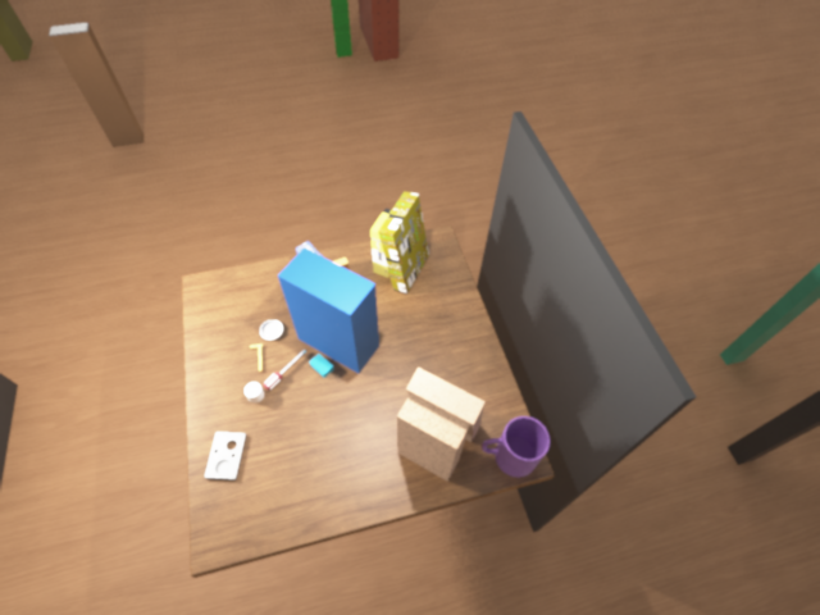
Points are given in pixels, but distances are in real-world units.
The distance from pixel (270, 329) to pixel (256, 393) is 18.7 cm.
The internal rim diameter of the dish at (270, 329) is 5.2 cm.
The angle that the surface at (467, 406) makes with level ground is 13°.
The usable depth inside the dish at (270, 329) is 0.7 cm.
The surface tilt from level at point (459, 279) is 0°.
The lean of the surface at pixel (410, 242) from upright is 10°.
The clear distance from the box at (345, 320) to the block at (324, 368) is 1.3 cm.
